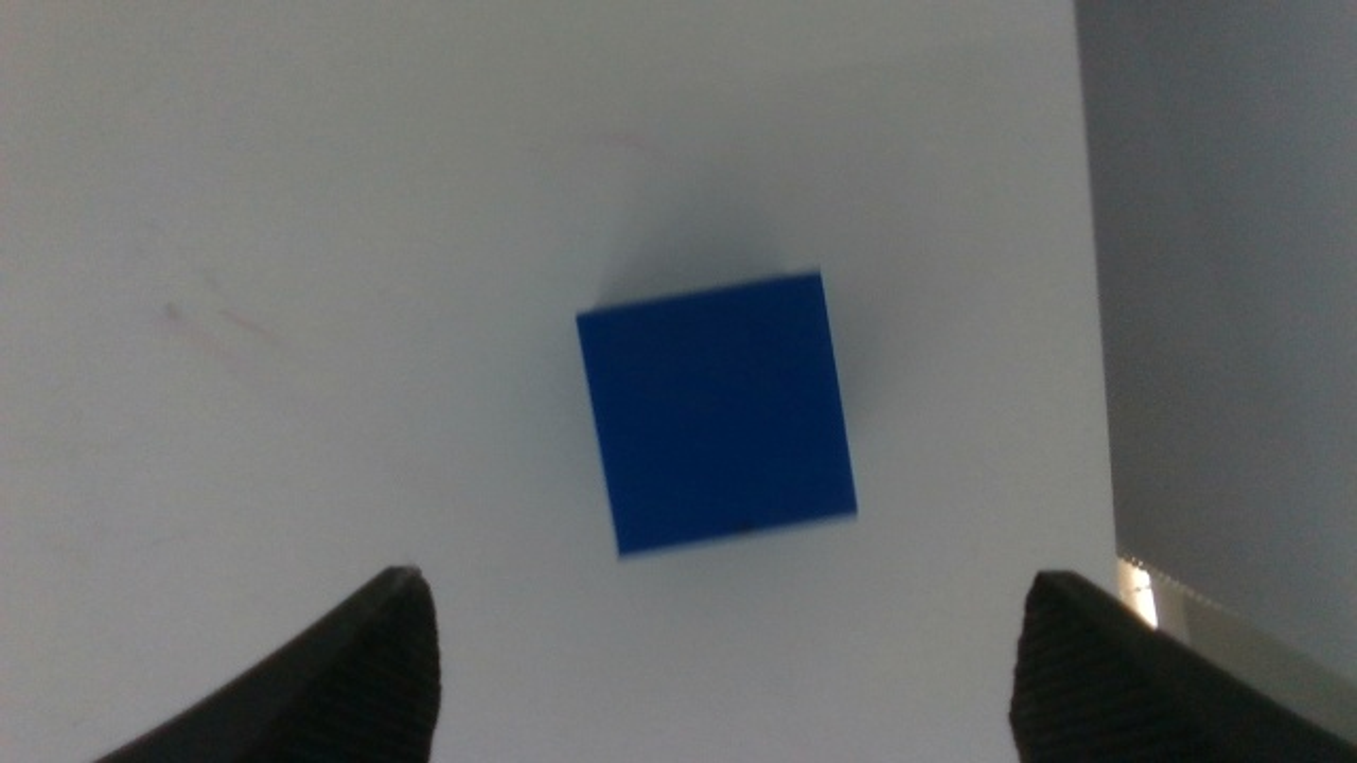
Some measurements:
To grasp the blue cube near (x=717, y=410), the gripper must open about 49 mm.
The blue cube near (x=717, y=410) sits 188 mm from the camera.
